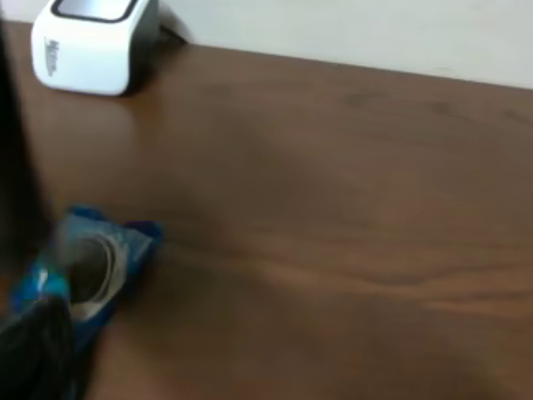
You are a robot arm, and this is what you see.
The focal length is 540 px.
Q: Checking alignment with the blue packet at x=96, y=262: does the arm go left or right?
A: Left!
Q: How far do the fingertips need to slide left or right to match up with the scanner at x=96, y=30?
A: 8.0 in left, roughly.
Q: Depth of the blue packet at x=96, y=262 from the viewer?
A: The blue packet at x=96, y=262 sits about 10.6 in away.
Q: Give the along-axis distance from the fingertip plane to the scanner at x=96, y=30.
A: Still 14.8 in.
